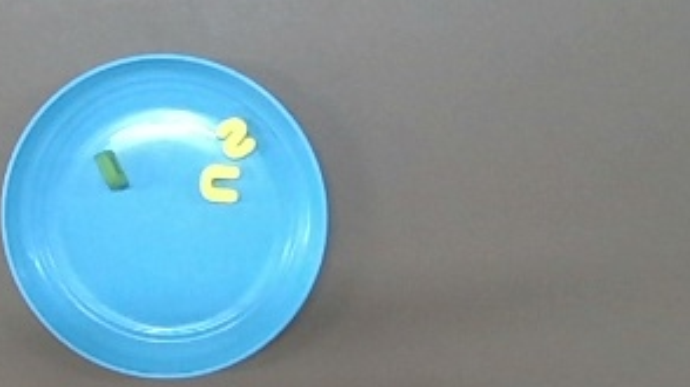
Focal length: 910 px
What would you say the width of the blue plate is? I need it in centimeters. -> Around 19.7cm
